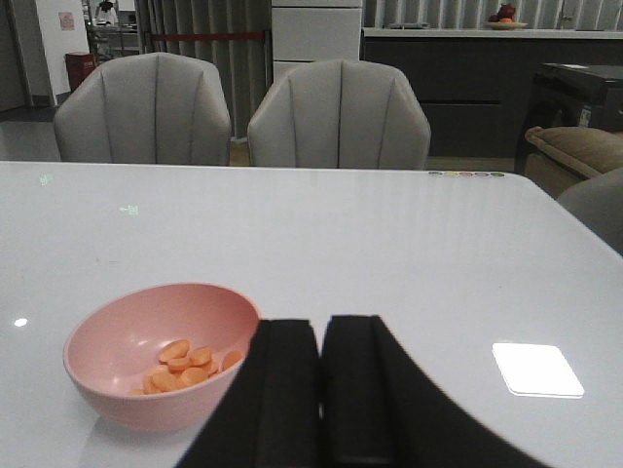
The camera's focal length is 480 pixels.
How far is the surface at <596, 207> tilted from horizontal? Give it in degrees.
63
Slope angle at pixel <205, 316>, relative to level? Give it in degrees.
67
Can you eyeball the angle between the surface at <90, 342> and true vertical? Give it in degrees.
23
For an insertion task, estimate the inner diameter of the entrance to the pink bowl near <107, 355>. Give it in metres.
0.13
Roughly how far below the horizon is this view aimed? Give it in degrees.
25
